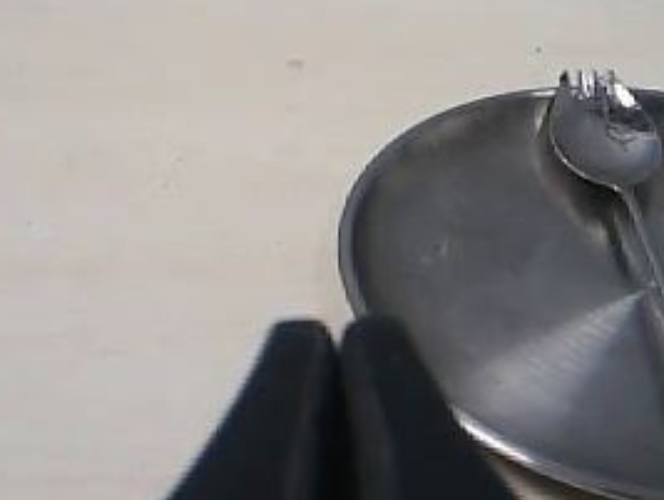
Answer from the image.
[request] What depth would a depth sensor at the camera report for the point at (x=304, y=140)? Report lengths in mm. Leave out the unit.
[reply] 477
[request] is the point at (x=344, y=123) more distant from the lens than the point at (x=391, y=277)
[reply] yes
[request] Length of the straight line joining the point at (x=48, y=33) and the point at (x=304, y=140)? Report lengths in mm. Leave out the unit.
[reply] 141
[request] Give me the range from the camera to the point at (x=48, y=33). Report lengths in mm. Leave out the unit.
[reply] 537
